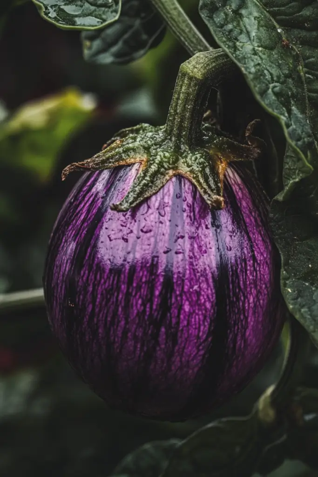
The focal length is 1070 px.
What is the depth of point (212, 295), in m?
0.46
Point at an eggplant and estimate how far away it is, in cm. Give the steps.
Location: (163, 291)
Edge pixels: (110, 171), (215, 405)
Span in the image = √((215 − 110)² + (405 − 171)²) = 256 px
Physical span ≈ 11.1 cm
Distance from the camera = focal length × physical span / span in the image = 1070 × 11.1 / 256 = 46.4 cm
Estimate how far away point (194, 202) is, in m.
0.46
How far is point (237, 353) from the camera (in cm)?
47.1
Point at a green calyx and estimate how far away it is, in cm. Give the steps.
Location: (178, 140)
Edge pixels: (112, 206), (232, 68)
Span in the image = √((232 − 112)² + (206 − 68)²) = 183 px
Physical span ≈ 8.1 cm
Distance from the camera = focal length × physical span / span in the image = 1070 × 8.1 / 183 = 47.4 cm
